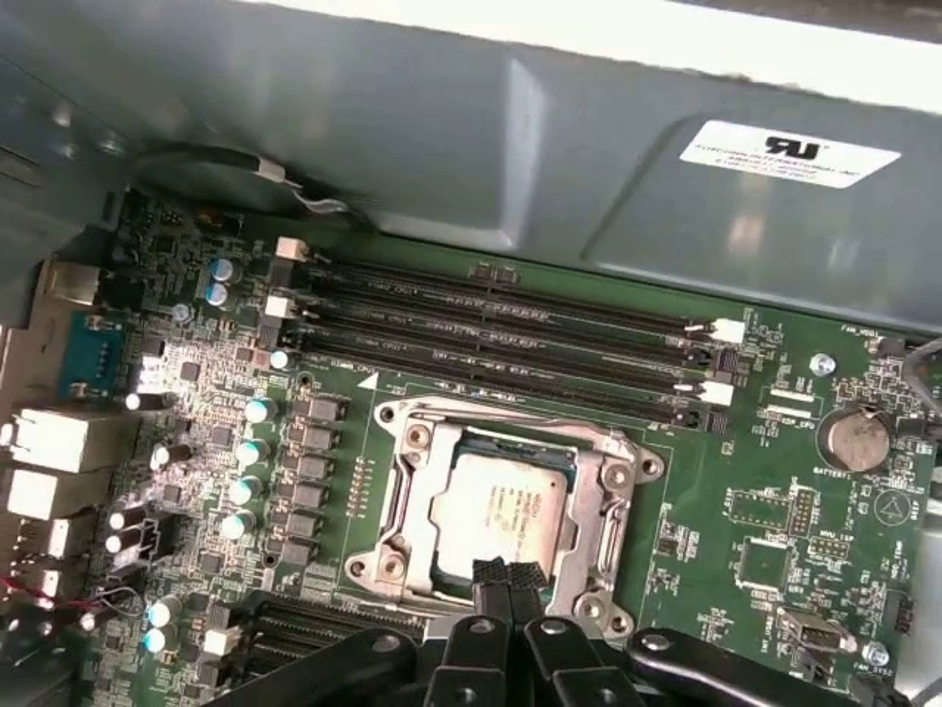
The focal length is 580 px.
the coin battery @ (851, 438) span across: 0.023m
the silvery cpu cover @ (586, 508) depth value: 0.198m
